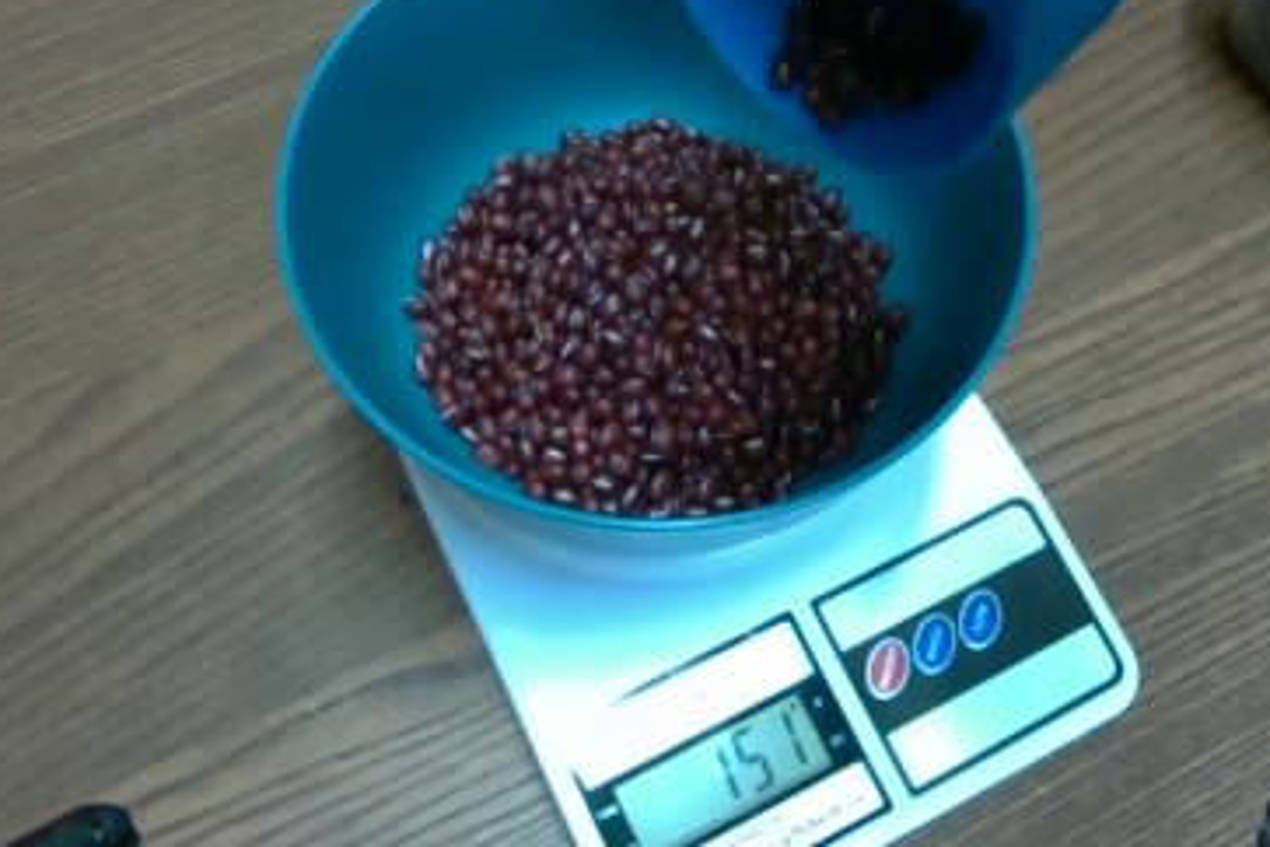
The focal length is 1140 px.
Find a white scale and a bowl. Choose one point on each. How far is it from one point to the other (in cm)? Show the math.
White scale: pixel (781, 684), depth ~ 29.0 cm
Bowl: pixel (523, 43), depth ~ 29.9 cm
Gap in the image plane ~ 18.0 cm
Depth gap = 29.9 - 29.0 = 0.9 cm
Distance = sqrt(gap in the image plane**2 + depth gap**2) = sqrt(18.0**2 + 0.9**2) = 18.0 cm
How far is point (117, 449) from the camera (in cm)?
32.8
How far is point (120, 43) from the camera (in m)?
0.386
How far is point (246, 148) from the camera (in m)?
0.372
